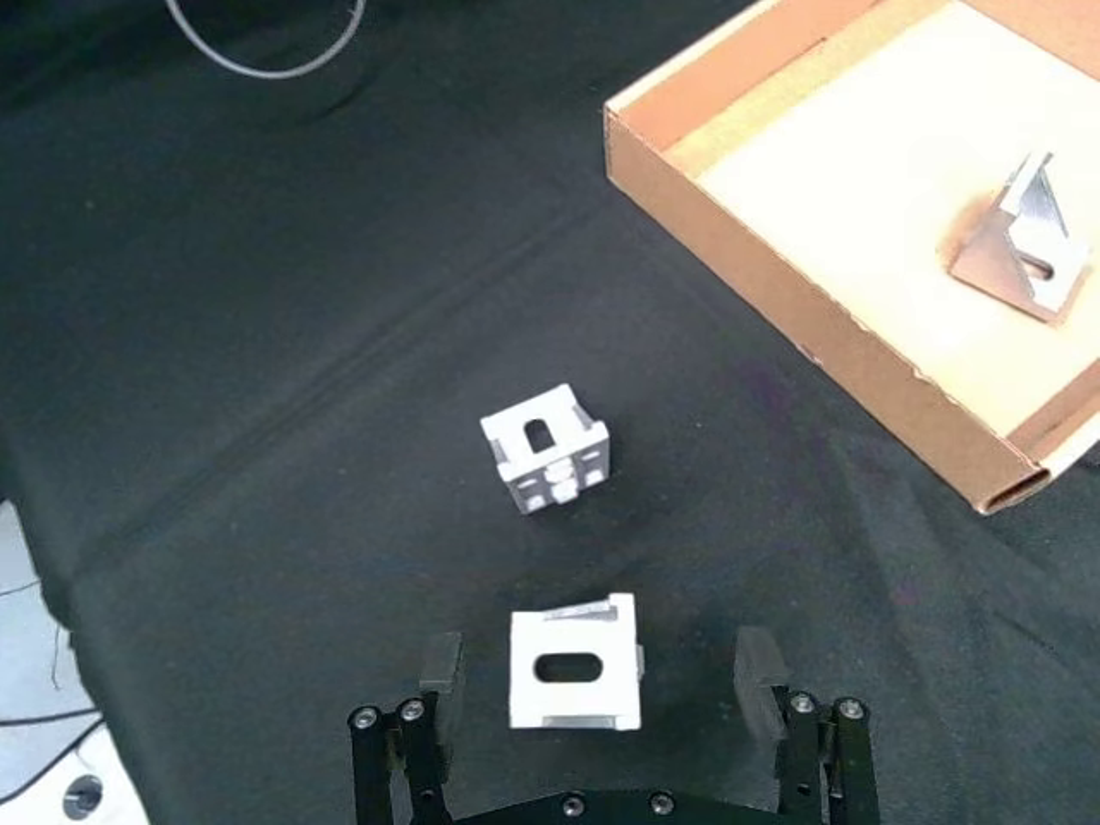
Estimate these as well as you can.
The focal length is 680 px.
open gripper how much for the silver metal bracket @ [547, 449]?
1.4 in.

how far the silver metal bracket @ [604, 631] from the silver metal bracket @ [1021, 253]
8.5 in.

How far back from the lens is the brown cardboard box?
11.5 in.

